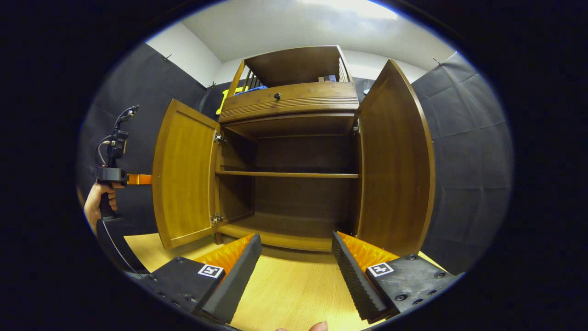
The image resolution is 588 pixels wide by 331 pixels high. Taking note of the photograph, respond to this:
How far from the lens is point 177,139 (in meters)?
0.35

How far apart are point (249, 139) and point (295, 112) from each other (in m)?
0.38

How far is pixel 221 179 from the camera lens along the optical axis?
1.891ft

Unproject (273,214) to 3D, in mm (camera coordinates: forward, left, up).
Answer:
(826, 126, -303)

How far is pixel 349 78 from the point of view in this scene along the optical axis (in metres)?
0.46

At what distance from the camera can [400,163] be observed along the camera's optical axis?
19.7cm

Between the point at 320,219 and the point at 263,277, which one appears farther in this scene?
the point at 320,219

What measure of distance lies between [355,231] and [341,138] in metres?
0.56

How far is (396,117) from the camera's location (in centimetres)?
19.6

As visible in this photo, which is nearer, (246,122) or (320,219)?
(246,122)

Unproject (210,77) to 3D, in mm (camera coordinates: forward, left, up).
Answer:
(1558, 1292, 1592)

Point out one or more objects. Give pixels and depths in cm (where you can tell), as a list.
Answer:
- pale wooden floor (289, 285)
- shoe cabinet (294, 103): 47.9 cm

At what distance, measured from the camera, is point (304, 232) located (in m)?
0.62

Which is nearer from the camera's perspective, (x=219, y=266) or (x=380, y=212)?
(x=219, y=266)

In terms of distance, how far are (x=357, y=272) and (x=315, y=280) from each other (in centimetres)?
41.0

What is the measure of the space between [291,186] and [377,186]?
57.2 centimetres

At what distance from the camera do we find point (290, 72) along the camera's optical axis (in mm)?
816

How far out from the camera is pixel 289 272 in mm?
380
